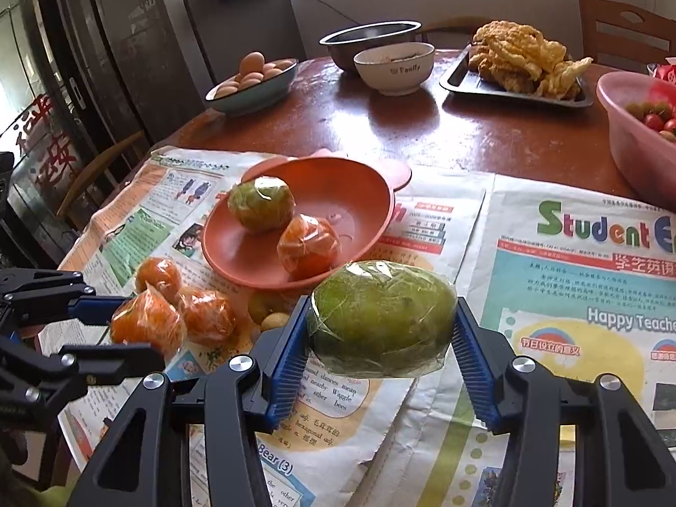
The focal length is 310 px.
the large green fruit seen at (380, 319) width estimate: 0.05 metres.
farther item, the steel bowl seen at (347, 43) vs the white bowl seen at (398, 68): The steel bowl.
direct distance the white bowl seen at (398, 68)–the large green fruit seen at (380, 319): 0.35 metres.
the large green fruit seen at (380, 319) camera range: 0.09 metres.
